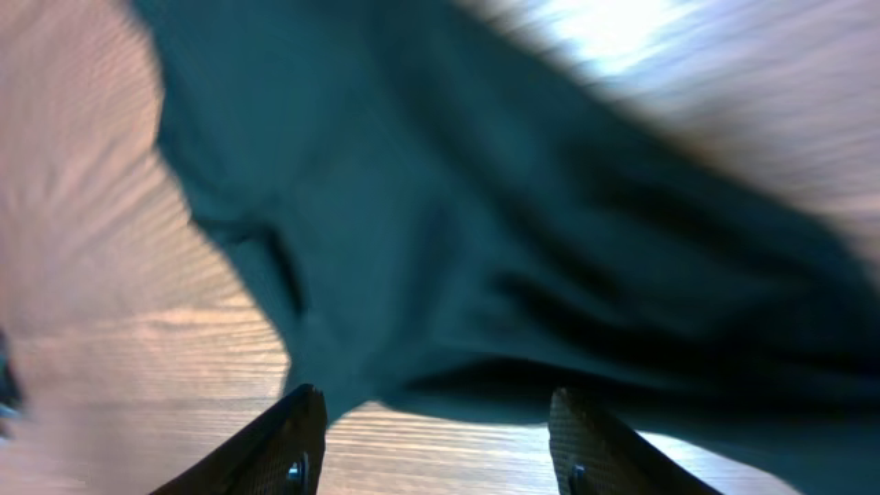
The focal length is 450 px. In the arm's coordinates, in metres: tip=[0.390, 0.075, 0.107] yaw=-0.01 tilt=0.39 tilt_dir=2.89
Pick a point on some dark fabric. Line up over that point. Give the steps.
Dark fabric: at (490, 253)
Spot straight below the gripper: (532, 251)
Error right in the image ≈ -0.018 m
Error up in the image ≈ -0.004 m
Image right, in the arm's axes = (cos(yaw), sin(yaw)) = (cos(-0.01), sin(-0.01)) = (1.000, -0.010)
Image up, in the arm's axes = (-sin(yaw), cos(yaw)) = (0.010, 1.000)
Move = error right × image right + error up × image up = -0.018 × (1.000, -0.010) + (-0.004) × (0.010, 1.000) = (-0.018, -0.004) m
Target = tip + move = (0.390, 0.075) + (-0.018, -0.004) = (0.372, 0.071) m
Distance to move = √((-0.018)² + (-0.004)²) = 0.018 m
Lined up already (within 0.02 m)? 0.018 < 0.02, so yes
